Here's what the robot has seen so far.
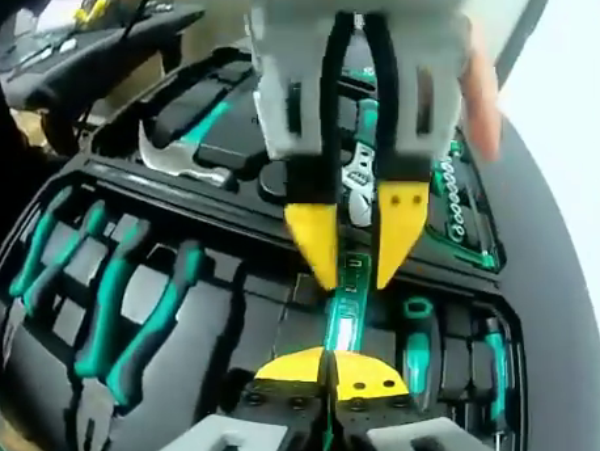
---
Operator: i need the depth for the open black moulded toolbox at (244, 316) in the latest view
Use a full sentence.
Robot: From the lens, the open black moulded toolbox at (244, 316) in the latest view is about 14.0 centimeters away.
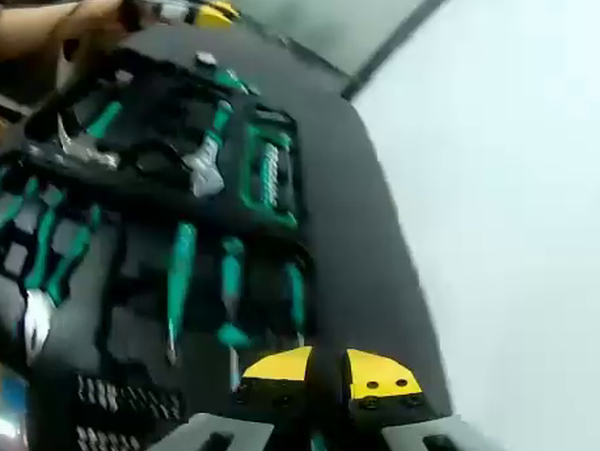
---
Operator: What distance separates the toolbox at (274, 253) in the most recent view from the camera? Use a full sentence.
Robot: The distance between the lens and the toolbox at (274, 253) in the most recent view is 28.6 centimeters.
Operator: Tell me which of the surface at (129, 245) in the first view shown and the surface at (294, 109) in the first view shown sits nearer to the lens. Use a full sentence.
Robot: In the comparison between the surface at (129, 245) in the first view shown and the surface at (294, 109) in the first view shown, the closer to the camera is the surface at (294, 109) in the first view shown.
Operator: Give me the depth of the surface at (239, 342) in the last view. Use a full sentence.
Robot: Looking through the camera, the surface at (239, 342) in the last view is about 20.5 centimeters away.
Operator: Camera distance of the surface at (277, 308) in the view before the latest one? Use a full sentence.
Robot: Measured from the camera, the surface at (277, 308) in the view before the latest one is 14.7 centimeters away.
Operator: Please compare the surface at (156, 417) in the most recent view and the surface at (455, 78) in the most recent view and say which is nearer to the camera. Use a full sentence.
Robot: Checking the surface at (156, 417) in the most recent view against the surface at (455, 78) in the most recent view, the one with less depth is the surface at (156, 417) in the most recent view.
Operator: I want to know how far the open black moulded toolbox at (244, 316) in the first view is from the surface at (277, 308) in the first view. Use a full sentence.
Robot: The actual distance between the open black moulded toolbox at (244, 316) in the first view and the surface at (277, 308) in the first view is close to 1.9 centimeters.
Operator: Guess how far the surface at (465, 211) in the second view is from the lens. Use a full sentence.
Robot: The distance between the lens and the surface at (465, 211) in the second view is 42.3 centimeters.
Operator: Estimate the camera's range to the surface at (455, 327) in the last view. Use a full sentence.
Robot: The image puts the surface at (455, 327) in the last view at a depth of 37.1 centimeters.
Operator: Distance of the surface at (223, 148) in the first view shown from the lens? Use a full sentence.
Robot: The camera sees the surface at (223, 148) in the first view shown at a depth of 19.7 centimeters.
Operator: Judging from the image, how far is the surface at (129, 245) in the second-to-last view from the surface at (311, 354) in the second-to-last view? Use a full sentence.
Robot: The surface at (129, 245) in the second-to-last view and the surface at (311, 354) in the second-to-last view sit about 12.0 centimeters from each other.
